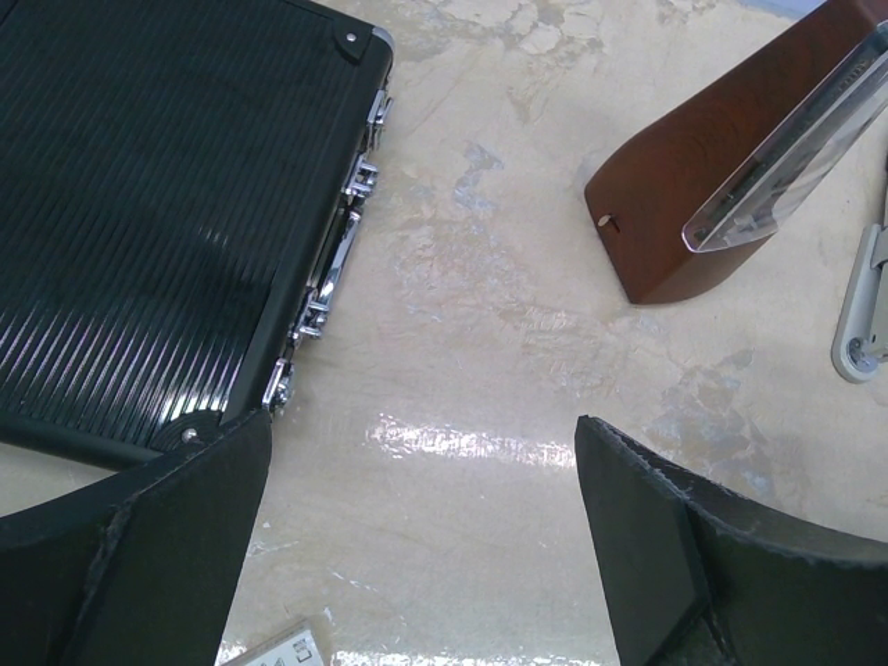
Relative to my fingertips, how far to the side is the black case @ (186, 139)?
left by 13.4 cm

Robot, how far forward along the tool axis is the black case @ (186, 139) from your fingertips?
19.2 cm

